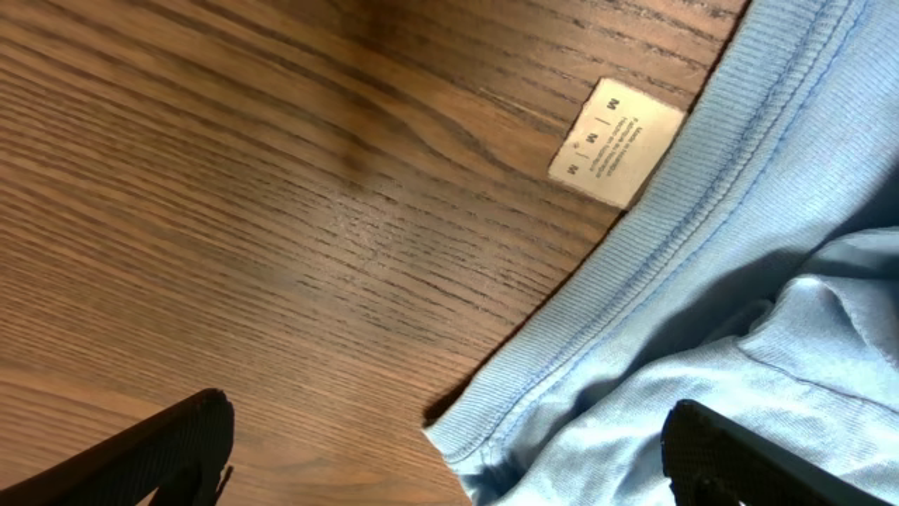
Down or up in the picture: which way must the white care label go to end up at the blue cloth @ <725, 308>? Down
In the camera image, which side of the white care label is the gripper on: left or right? Left
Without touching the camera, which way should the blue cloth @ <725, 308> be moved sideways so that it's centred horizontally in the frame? Left
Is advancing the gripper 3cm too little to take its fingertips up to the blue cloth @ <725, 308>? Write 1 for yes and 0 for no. 1
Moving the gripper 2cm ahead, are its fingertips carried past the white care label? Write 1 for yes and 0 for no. 0
